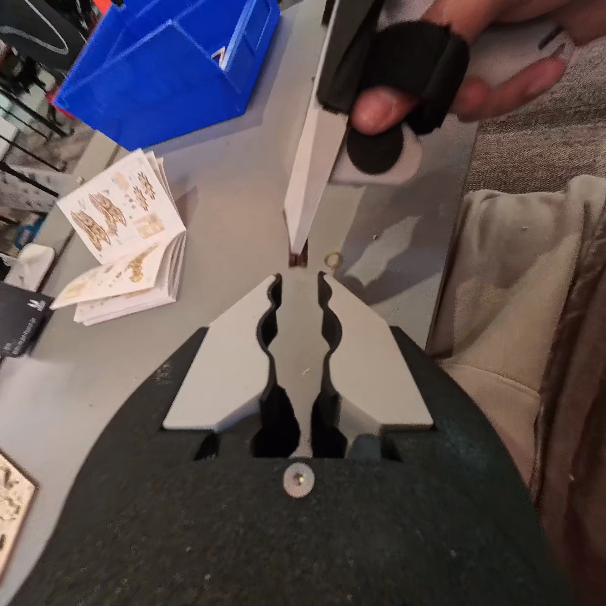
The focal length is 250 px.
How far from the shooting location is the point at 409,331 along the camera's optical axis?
0.158 metres

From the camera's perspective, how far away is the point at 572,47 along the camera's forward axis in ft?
2.656

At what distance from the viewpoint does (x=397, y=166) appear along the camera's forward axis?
0.400 ft

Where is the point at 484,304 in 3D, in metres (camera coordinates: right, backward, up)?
(0.115, -0.161, -0.001)

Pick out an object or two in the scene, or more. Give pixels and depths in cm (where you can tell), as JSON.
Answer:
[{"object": "open instruction booklet", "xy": [127, 236], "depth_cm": 32.1}, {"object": "blue bin", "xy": [163, 65], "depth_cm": 27.3}, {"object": "small brass-coloured ring", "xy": [333, 259]}]

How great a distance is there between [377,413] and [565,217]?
19.6 cm

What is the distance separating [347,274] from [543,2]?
0.469 ft

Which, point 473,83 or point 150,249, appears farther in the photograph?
point 150,249

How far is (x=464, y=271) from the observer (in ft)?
0.557

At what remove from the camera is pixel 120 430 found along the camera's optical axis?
62 mm

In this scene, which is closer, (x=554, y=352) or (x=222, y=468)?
(x=222, y=468)

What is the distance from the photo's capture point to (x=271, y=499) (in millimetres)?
47

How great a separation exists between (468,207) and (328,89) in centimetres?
15.9

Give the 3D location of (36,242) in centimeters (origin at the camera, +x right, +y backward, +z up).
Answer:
(-54.4, -51.9, 12.3)

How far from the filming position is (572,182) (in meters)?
0.180

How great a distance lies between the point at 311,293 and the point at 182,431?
0.479 feet

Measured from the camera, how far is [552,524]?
0.380 feet

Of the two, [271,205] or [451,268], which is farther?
[271,205]
